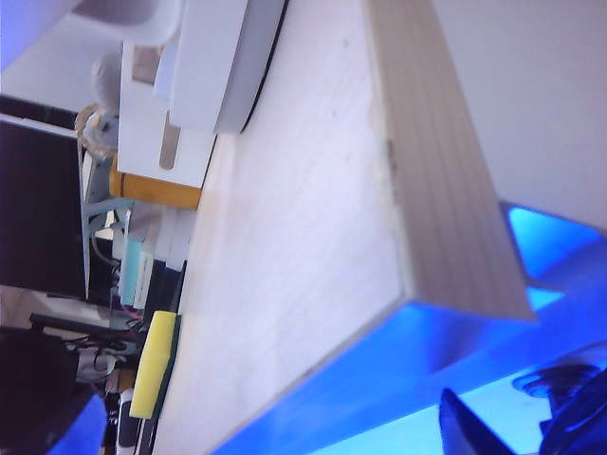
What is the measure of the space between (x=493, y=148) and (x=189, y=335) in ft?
1.08

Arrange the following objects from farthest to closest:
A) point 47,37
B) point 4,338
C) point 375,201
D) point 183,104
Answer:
point 4,338 → point 47,37 → point 183,104 → point 375,201

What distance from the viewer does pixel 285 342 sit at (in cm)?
11.3

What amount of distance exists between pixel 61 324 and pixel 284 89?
1.50m

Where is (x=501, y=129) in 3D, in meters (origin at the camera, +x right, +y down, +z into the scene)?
(0.044, -0.022, 0.099)

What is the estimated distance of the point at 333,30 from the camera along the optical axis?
0.13 meters

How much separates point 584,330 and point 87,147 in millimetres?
644

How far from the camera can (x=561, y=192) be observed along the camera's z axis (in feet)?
0.31

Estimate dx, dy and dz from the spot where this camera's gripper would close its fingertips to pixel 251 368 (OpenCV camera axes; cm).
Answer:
(-1.0, 0.9, 4.4)

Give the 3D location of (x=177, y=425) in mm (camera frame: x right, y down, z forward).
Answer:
(-93, 141, 307)

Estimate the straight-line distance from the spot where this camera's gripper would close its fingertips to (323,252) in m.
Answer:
0.03

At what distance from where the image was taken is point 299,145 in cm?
14.3

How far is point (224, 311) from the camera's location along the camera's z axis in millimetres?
218

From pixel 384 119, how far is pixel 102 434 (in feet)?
0.28

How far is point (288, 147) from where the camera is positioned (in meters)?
0.16

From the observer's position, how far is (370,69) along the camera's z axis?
9.6cm

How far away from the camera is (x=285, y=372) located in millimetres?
108

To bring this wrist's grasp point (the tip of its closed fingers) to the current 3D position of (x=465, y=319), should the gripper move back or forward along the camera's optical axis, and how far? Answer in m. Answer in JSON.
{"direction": "back", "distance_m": 0.029}

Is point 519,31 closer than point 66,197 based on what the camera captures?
Yes

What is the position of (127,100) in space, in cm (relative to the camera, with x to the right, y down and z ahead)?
(-22.3, -15.5, 53.3)

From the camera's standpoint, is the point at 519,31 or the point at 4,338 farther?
the point at 4,338

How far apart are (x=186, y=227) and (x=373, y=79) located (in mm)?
674

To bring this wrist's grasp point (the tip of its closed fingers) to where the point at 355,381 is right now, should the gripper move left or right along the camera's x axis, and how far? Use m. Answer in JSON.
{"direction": "right", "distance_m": 0.019}

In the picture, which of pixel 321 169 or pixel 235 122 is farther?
pixel 235 122

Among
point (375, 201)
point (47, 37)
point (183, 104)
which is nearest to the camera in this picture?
point (375, 201)

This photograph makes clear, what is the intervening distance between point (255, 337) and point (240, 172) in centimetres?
15.1

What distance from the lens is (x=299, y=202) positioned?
128 millimetres
